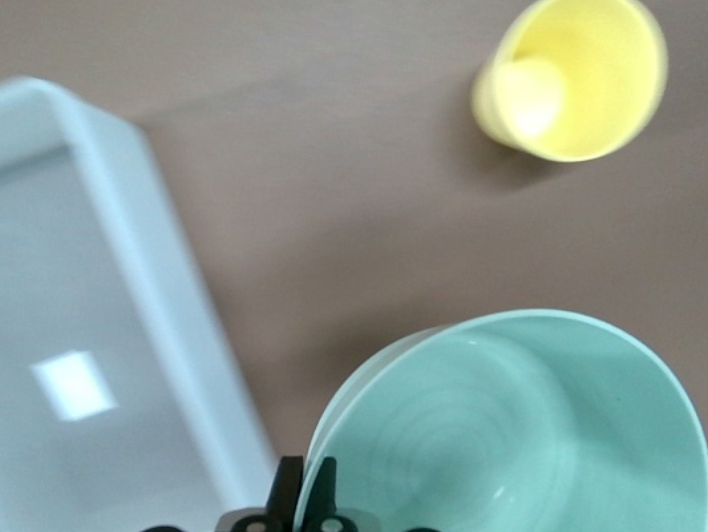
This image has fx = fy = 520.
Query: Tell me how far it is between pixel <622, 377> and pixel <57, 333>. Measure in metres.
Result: around 0.336 m
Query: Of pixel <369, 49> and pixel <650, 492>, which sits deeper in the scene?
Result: pixel <369, 49>
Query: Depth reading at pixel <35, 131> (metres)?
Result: around 0.266 m
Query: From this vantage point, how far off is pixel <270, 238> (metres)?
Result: around 0.335 m
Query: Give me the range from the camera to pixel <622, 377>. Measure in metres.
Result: around 0.164 m
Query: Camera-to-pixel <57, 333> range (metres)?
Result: around 0.339 m
